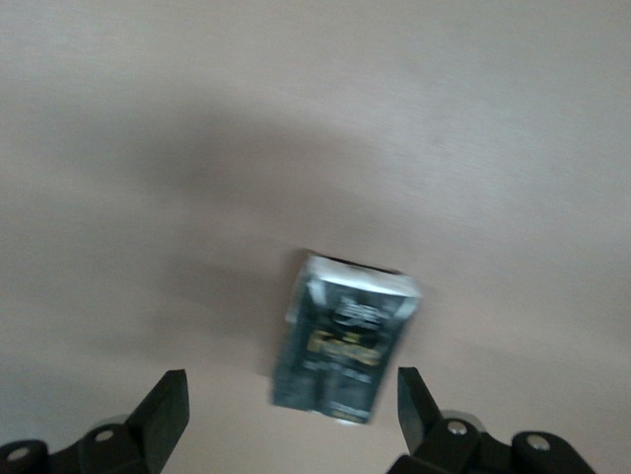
[request] Find the distance between the spot at pixel <470, 16> and the camera.
[reply] That's 15.9 centimeters.
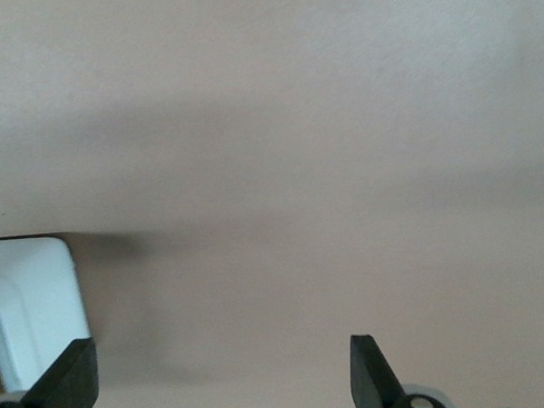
[request] Find the distance between the spot at pixel <344, 113> and the camera.
[reply] That's 34.6 centimeters.
